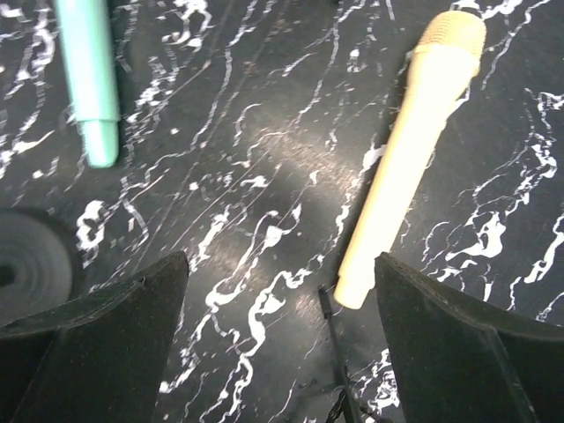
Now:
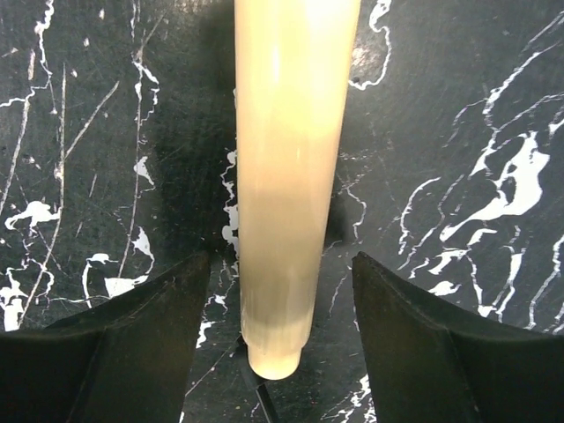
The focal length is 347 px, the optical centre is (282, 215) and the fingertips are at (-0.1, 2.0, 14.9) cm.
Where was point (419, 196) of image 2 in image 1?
[437, 229]
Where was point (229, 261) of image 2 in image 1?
[334, 235]
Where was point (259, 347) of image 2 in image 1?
[348, 278]
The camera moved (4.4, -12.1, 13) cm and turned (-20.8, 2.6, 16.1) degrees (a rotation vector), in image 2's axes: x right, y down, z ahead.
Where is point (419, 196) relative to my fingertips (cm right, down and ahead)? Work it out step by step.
Match in image 1: (437, 229)
Lens distortion: small
Corrected for the turn = (437, 229) rotated by (20.8, -2.6, -16.1) degrees = (409, 56)
Parallax in y = 56 - 196 = -140 px
Pixels from centre = 56 - 215 = -159 px
Depth = (focal length * move down - pixels from centre * move ahead) / parallax = (347 * (-12.1) - (-159) * 13) / (-140) = (-4198.7 - (-2067)) / (-140) = -2131.7 / (-140) = 15.2 cm
Right of the camera = (x - centre x) * depth / focal length = (419 - 282) * 15.2 / 347 = 6.0 cm
Down from the camera = (y - centre y) * depth / focal length = (196 - 215) * 15.2 / 347 = -0.8 cm
From the fingertips = (right, down, depth) - fingertips = (6.0, -0.8, 15.2) - (-0.1, 2.0, 14.9) = (6.1, -2.8, 0.3) cm
If I closed now, would that point be between the fingertips? no
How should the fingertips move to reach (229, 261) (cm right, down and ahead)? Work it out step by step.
Match in image 1: (334, 235)
Lens distortion: small
Corrected for the turn = (334, 235) rotated by (20.8, -2.6, -16.1) degrees = (306, 93)
Parallax in y = 93 - 261 = -168 px
Pixels from centre = 93 - 215 = -122 px
Depth = (focal length * move down - pixels from centre * move ahead) / parallax = (347 * (-12.1) - (-122) * 13) / (-168) = (-4198.7 - (-1586)) / (-168) = -2612.7 / (-168) = 15.6 cm
Right of the camera = (x - centre x) * depth / focal length = (229 - 282) * 15.6 / 347 = -2.4 cm
Down from the camera = (y - centre y) * depth / focal length = (261 - 215) * 15.6 / 347 = 2.1 cm
From the fingertips = (right, down, depth) - fingertips = (-2.4, 2.1, 15.6) - (-0.1, 2.0, 14.9) = (-2.3, 0.1, 0.7) cm
If I closed now, would that point be between the fingertips? maybe
